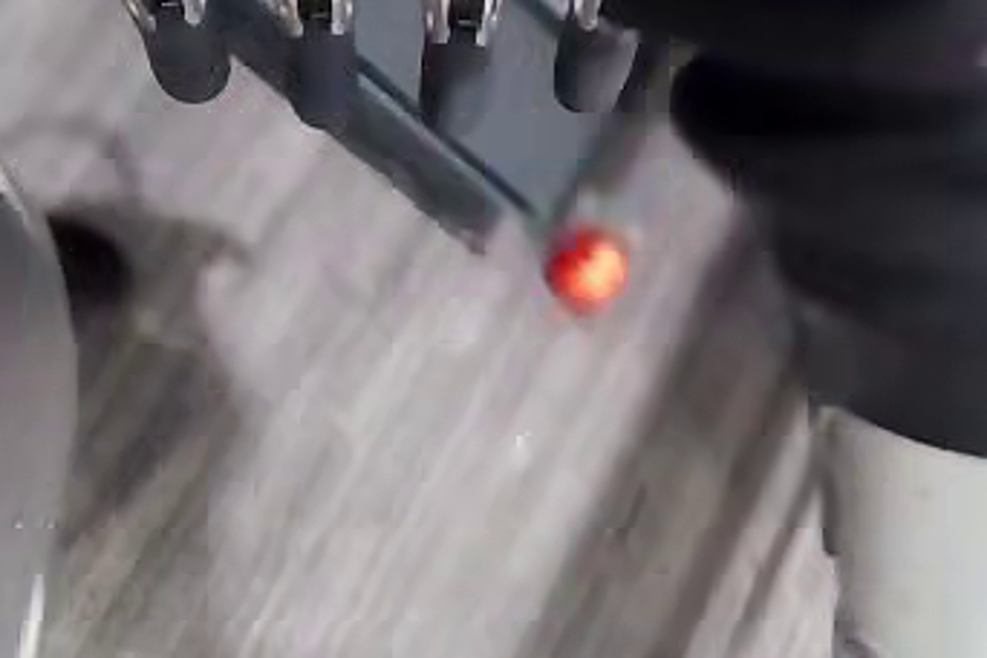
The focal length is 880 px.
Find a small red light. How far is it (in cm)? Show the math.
Position in the image: (587, 269)
Edges: (559, 297), (617, 240)
Apparent size = √((617 − 559)² + (297 − 240)²) = 81 px
True size ≈ 6.9 cm
Depth = focal length × true size / apparent size = 880 × 6.9 / 81 = 75.0 cm
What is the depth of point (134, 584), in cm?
62.0
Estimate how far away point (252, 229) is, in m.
0.63
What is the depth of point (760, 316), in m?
0.85
